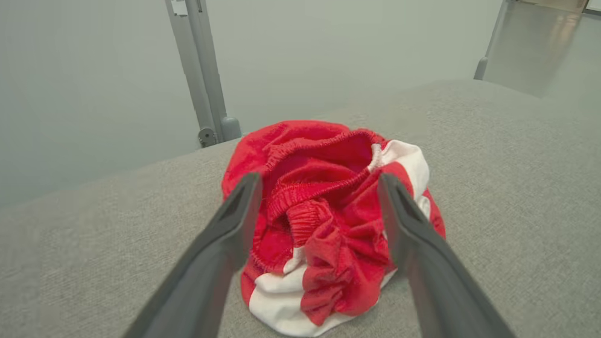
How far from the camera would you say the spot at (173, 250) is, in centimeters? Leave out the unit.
24.0
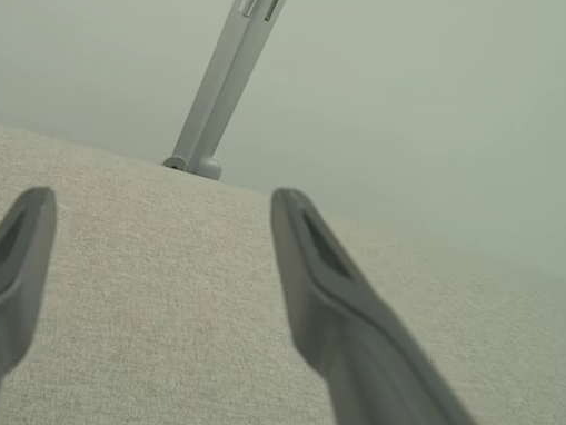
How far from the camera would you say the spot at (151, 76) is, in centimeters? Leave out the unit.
74.2
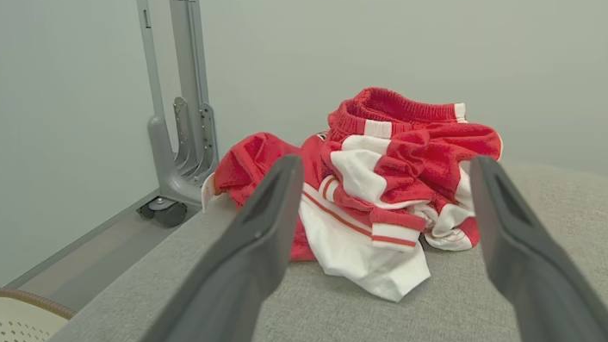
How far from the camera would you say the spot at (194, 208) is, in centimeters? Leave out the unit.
101.1
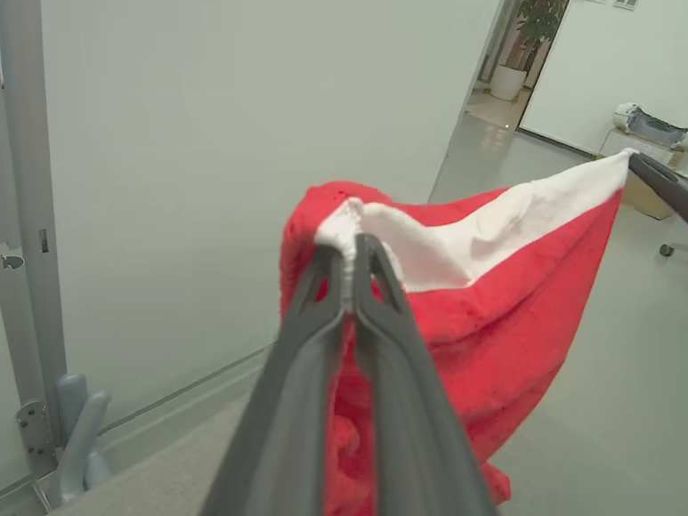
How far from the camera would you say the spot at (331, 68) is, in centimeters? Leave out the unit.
74.1
